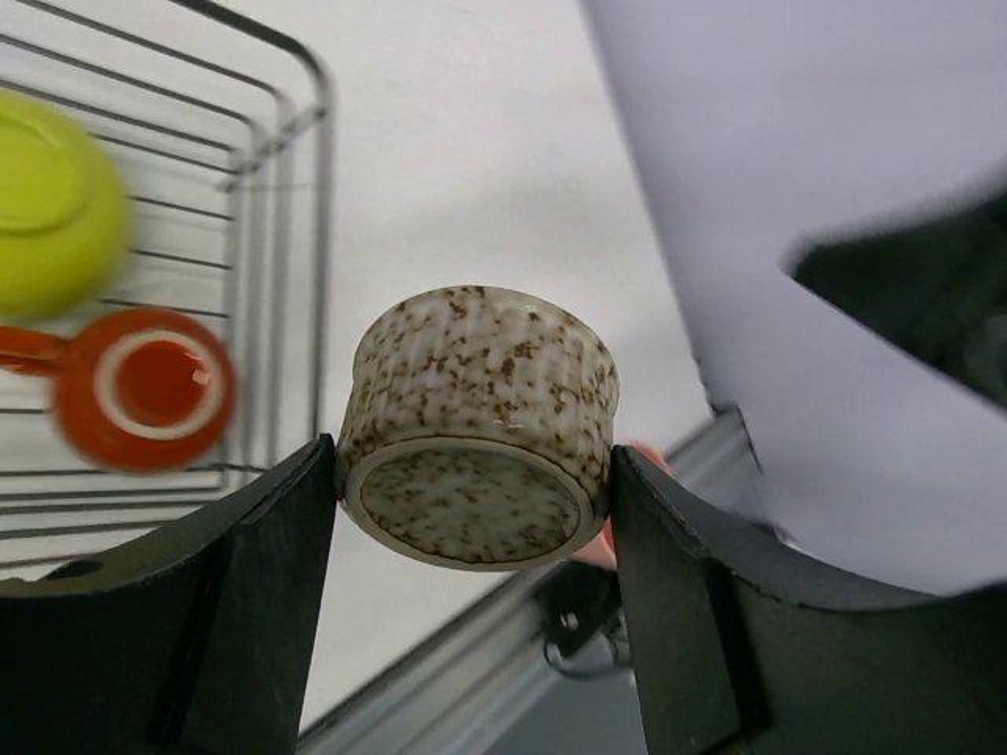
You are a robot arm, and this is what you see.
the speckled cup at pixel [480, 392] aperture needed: 2.3 inches
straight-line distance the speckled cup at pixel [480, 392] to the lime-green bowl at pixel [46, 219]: 9.8 inches
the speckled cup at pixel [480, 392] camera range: 4.7 inches
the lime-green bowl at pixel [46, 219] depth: 10.3 inches
